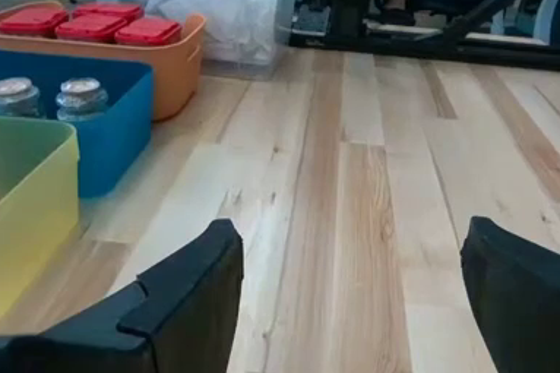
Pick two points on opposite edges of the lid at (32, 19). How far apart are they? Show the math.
Physical span ≈ 6.1 cm
Opposite edges: (3, 19), (65, 19)
Span in the image = 65 - 3 = 62 px
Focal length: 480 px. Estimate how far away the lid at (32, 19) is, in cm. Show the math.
Depth = focal length · physical span / span in the image = 480 · 6.1 / 62 = 47.2 cm
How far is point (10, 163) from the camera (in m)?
0.339
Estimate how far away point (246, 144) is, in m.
0.462
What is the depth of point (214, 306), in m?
0.082
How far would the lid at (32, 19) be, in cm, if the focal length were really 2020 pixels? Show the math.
Depth = focal length · physical span / span in the image = 2020 · 6.1 / 62 = 198.7 cm
